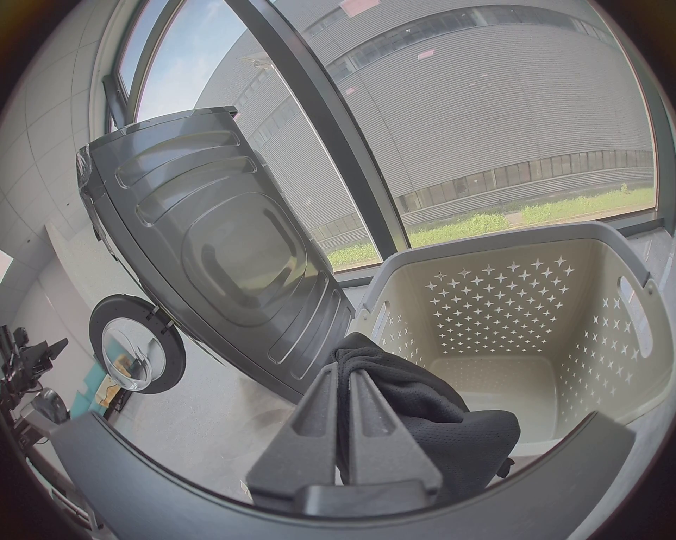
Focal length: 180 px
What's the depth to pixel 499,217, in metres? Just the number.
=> 0.493
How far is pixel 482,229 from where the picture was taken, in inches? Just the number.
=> 21.6
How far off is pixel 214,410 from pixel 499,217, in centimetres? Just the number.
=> 145.0
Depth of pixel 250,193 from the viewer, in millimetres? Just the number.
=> 387
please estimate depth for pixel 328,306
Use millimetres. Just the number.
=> 553
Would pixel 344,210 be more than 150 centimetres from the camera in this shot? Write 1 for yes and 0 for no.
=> 0
